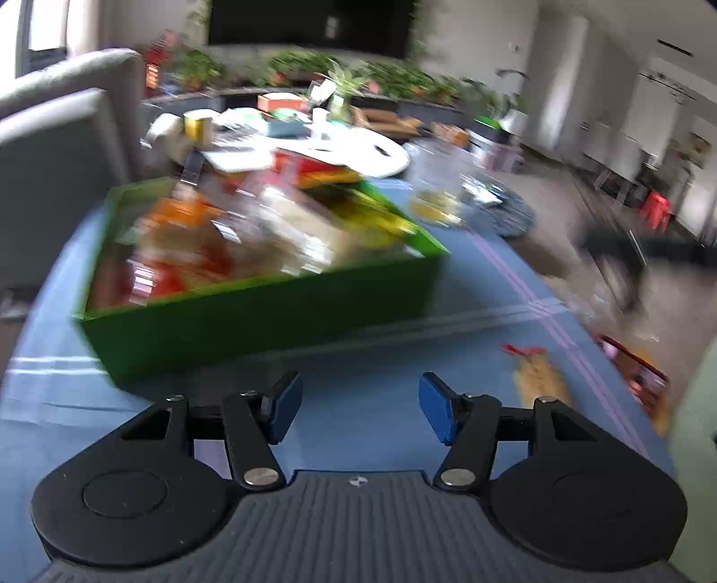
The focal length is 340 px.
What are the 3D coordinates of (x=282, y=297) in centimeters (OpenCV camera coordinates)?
(-4.9, -0.2, 21.5)

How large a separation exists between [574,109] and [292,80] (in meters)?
3.449

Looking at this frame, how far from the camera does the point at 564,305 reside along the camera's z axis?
348mm

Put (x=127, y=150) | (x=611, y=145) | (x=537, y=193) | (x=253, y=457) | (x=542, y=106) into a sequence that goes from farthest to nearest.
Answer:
(x=542, y=106) > (x=611, y=145) > (x=537, y=193) > (x=127, y=150) > (x=253, y=457)

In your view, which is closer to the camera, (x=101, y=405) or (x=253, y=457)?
(x=253, y=457)

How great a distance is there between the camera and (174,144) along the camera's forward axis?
808mm

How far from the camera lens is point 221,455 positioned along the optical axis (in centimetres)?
17.8

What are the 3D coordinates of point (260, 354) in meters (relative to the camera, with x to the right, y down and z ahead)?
(-0.073, 0.041, 0.241)

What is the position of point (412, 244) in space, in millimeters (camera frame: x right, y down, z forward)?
(49, -50, 298)

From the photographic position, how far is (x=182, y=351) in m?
0.205

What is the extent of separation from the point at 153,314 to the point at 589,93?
4938mm

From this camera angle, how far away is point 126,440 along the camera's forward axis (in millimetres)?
62

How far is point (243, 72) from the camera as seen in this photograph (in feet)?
6.345

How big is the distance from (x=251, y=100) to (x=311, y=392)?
239.1 cm

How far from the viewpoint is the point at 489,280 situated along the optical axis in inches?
14.25

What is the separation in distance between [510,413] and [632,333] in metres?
0.496

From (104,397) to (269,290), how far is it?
0.151 metres

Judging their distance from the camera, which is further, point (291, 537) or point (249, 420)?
point (249, 420)

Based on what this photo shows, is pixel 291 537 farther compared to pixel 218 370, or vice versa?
pixel 218 370

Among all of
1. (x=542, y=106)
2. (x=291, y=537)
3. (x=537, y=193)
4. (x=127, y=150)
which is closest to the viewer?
(x=291, y=537)

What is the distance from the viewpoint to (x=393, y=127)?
2.188 m

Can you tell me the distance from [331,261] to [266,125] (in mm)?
925

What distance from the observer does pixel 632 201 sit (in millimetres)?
3289
